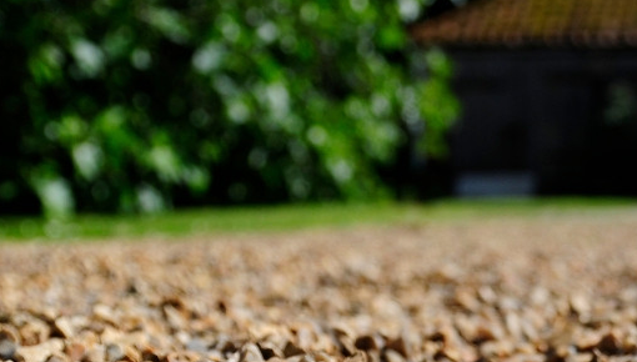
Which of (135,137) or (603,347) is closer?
(603,347)

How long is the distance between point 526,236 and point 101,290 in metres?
4.09

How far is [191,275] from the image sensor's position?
16.8ft

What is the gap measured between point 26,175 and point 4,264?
3402mm

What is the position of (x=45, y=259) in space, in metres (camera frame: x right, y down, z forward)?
(-1.39, 0.40, 5.67)

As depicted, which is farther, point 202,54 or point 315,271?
point 202,54

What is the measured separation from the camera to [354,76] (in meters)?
11.4

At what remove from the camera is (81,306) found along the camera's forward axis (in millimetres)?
4055

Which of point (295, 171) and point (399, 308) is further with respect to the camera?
point (295, 171)

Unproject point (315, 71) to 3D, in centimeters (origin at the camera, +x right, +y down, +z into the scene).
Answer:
(-3, -110, 1120)

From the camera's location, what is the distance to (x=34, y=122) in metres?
8.78

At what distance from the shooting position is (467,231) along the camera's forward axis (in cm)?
829

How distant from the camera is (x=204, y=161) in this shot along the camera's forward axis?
33.8 ft

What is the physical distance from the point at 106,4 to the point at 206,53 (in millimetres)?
1020

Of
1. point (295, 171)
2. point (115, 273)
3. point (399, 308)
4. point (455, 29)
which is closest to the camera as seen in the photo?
point (399, 308)

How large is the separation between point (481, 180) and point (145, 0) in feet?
28.7

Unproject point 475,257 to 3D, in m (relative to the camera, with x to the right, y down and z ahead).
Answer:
(0.86, 0.42, 6.10)

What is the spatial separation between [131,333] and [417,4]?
8103 mm

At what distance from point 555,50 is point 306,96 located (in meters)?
6.46

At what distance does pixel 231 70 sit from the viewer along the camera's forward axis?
1013 centimetres

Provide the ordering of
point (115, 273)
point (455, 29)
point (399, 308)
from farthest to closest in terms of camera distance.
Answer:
1. point (455, 29)
2. point (115, 273)
3. point (399, 308)

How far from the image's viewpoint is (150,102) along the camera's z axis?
9904mm

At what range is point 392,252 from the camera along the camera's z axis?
6.34 meters
